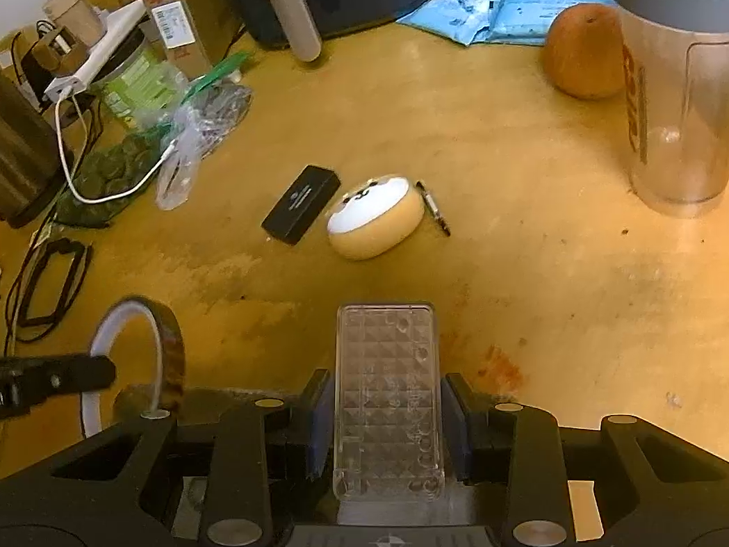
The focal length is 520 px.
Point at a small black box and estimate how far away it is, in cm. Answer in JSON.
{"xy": [302, 205], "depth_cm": 40.6}
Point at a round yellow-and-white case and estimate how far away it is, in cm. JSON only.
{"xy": [375, 224], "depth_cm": 33.9}
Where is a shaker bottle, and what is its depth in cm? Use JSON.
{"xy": [683, 55], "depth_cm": 20.5}
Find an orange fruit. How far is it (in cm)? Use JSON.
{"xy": [582, 51], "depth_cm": 35.2}
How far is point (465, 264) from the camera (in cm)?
34.4
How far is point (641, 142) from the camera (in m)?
0.282
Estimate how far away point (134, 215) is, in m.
0.514
